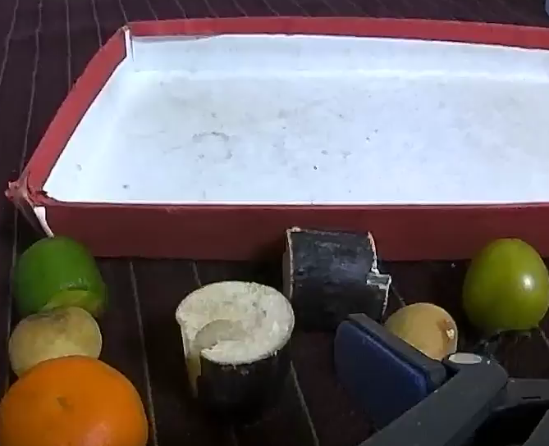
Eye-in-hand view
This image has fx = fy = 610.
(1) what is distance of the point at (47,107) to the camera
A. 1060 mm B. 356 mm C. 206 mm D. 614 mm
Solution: B.
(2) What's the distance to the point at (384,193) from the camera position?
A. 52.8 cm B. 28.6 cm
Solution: B.
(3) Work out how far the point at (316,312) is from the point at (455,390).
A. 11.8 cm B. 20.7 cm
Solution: A.
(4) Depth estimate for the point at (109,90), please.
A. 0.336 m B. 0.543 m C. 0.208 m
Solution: A.
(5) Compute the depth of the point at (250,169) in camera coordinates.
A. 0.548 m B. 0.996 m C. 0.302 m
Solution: C.
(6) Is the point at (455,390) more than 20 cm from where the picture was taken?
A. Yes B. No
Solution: B.
